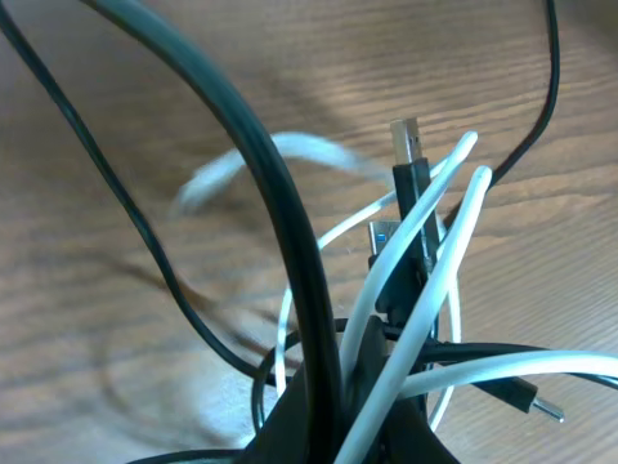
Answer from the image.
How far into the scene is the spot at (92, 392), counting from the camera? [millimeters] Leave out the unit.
197

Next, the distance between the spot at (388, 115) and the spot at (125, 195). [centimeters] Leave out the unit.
15.0

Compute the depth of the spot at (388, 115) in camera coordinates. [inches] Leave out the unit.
9.8

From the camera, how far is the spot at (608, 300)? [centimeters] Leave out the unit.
28.6

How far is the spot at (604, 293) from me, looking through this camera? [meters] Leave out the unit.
0.285

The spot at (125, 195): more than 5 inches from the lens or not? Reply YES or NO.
YES

